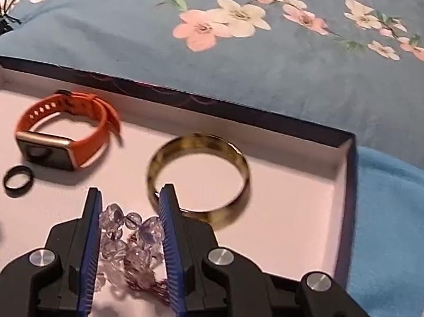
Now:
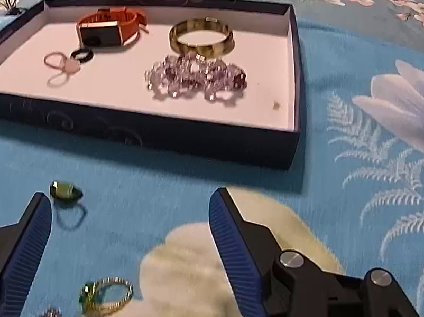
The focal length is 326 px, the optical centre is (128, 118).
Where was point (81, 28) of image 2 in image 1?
[19, 139]
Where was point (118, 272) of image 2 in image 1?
out of view
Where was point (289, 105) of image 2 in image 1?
out of view
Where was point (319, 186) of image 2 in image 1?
out of view
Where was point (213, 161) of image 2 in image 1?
out of view
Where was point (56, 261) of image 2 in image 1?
out of view
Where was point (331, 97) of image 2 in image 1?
out of view
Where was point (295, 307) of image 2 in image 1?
on the gripper
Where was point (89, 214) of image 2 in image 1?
out of view
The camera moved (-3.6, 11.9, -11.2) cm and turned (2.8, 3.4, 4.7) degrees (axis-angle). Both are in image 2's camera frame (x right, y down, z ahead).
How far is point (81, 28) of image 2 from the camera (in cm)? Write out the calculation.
In image 1: (19, 139)
Lens distortion: too large to triangulate
Depth ≈ 31.1 cm
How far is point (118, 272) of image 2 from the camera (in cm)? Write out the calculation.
In image 1: out of view, so can't triangulate
Depth ≈ 15.0 cm
